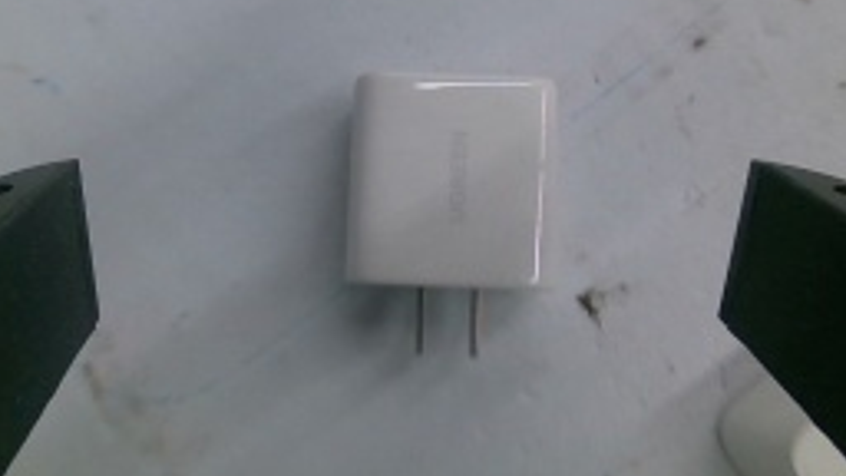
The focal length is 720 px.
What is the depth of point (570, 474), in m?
0.174
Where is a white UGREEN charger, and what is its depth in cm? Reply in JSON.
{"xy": [454, 130], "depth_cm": 15.9}
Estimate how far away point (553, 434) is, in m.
0.175
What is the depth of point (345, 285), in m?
0.181
